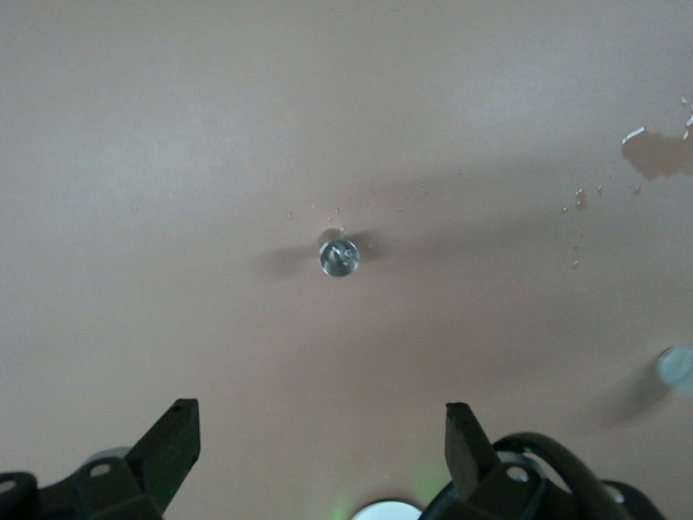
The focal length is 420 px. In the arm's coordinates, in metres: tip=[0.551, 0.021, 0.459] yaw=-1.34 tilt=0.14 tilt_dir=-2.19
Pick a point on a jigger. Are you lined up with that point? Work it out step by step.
Jigger: at (339, 257)
Going straight down, the gripper lands at: (314, 247)
Error right in the picture ≈ 0.030 m
Error up in the picture ≈ 0.004 m
Picture right, in the arm's axes = (cos(yaw), sin(yaw)) = (cos(-1.34), sin(-1.34)) = (0.229, -0.973)
Picture up, in the arm's axes = (-sin(yaw), cos(yaw)) = (0.973, 0.229)
Move = error right * picture right + error up * picture up = 0.030 * (0.229, -0.973) + 0.004 * (0.973, 0.229) = (0.011, -0.028) m
Target = tip + move = (0.551, 0.021) + (0.011, -0.028) = (0.562, -0.007) m
Distance to move = sqrt(0.011^2 + (-0.028)^2) = 0.030 m
Lined up (within 0.02 m)? 0.030 >= 0.02, so no
